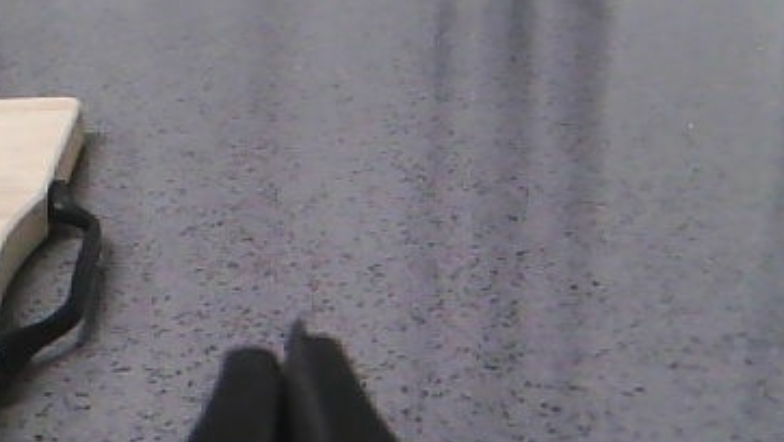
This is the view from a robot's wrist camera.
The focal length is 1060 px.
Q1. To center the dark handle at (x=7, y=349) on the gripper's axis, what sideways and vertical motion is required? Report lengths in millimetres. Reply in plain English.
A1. Go 74 mm left and 83 mm down.

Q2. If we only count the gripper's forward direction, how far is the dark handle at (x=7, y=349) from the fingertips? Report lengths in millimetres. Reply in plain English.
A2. Approx. 147 mm.

